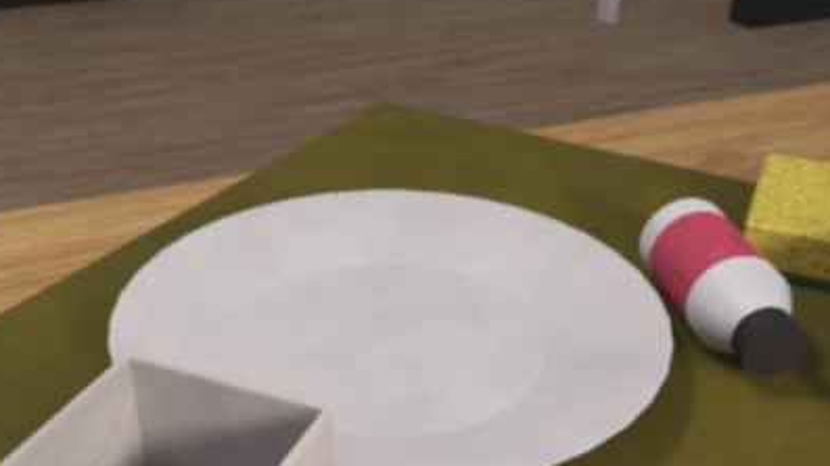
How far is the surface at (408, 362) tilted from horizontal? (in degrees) 0
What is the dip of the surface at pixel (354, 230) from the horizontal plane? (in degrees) 21
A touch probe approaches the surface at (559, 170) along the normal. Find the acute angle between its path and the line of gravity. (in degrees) 0
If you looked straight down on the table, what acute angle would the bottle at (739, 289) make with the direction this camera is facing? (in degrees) 10
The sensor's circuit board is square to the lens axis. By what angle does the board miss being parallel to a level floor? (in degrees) 63
